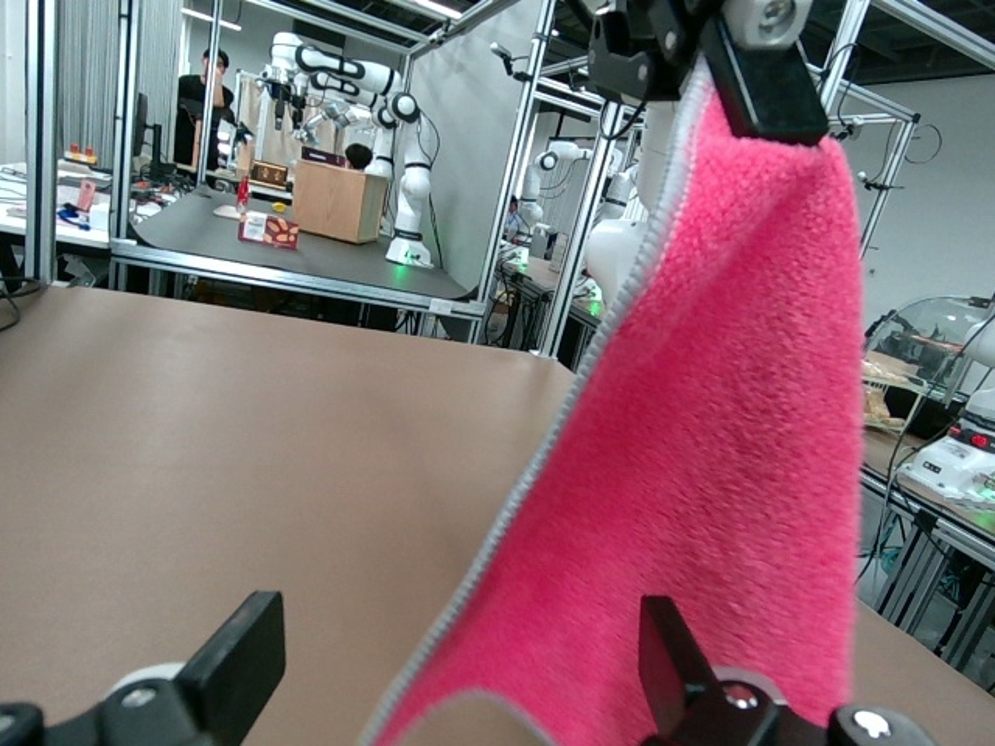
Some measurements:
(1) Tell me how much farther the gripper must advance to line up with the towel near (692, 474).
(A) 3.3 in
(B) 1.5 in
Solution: (A)
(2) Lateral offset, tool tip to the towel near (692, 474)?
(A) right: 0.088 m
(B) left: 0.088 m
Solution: (A)
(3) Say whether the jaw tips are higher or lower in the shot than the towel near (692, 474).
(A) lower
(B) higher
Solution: (A)
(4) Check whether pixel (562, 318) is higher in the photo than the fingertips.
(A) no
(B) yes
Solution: (B)
